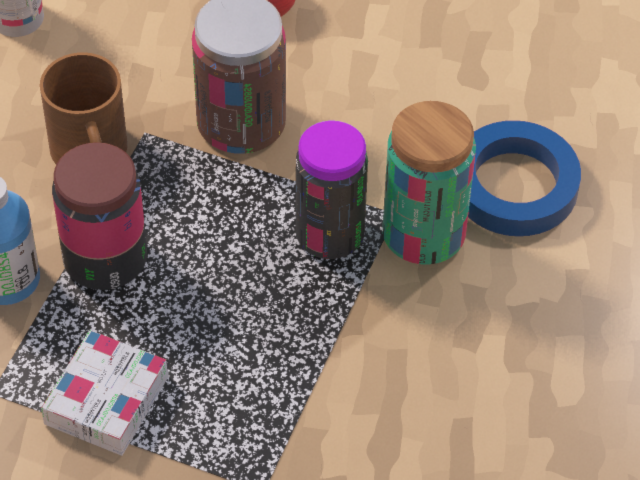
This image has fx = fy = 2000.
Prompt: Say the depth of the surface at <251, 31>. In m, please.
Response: 1.76

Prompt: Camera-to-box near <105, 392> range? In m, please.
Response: 1.66

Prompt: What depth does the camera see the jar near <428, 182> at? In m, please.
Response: 1.67

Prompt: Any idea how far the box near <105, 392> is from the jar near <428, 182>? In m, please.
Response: 0.32

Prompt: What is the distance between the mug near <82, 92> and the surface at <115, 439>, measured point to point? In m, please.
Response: 0.37

